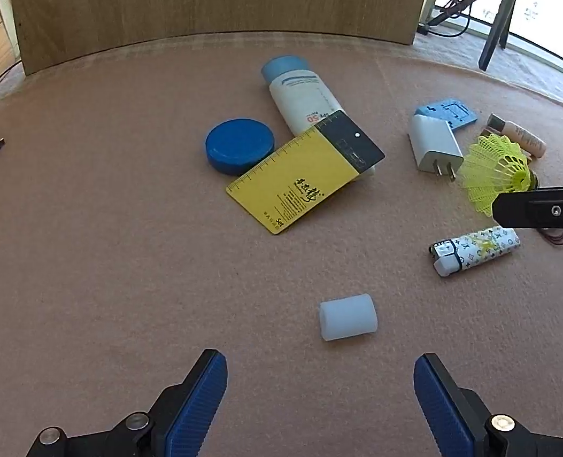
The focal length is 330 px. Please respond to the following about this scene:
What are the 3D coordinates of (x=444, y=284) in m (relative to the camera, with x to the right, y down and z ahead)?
(0.106, 0.035, 0.193)

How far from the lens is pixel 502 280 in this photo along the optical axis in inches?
7.71

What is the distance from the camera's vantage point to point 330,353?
16.8 centimetres

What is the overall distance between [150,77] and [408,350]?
34.2 cm

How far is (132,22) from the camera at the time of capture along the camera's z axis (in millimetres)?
330

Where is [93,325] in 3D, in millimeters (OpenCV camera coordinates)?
(-115, 54, 169)

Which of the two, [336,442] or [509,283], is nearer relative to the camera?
[336,442]

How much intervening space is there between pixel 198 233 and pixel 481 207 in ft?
0.702

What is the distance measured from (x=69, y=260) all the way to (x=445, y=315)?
0.821ft

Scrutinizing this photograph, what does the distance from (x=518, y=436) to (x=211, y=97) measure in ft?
1.021

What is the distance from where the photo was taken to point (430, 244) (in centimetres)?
20.9

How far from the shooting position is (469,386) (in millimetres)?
157

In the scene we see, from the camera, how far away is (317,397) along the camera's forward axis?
0.155 meters

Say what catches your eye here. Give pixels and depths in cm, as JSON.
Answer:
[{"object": "cap", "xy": [347, 317], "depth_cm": 16.7}]

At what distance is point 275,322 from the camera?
6.95 inches

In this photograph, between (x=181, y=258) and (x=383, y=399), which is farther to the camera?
(x=181, y=258)

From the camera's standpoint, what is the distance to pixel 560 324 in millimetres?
177

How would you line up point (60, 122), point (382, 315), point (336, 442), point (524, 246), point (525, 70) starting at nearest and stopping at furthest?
point (336, 442), point (382, 315), point (524, 246), point (60, 122), point (525, 70)
